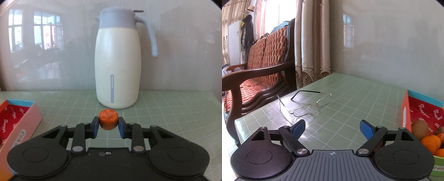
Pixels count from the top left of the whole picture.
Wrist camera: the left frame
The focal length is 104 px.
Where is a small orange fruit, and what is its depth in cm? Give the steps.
Pixel: (108, 119)
Endpoints: (108, 108), (108, 130)
Span in the image = 130 - 108 = 22 px
Real span: about 2.6 cm
Depth = focal length * real span / span in the image = 104 * 2.6 / 22 = 12.3 cm
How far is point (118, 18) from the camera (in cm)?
19.2
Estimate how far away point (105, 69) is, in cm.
25.1
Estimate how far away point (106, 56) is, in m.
0.238
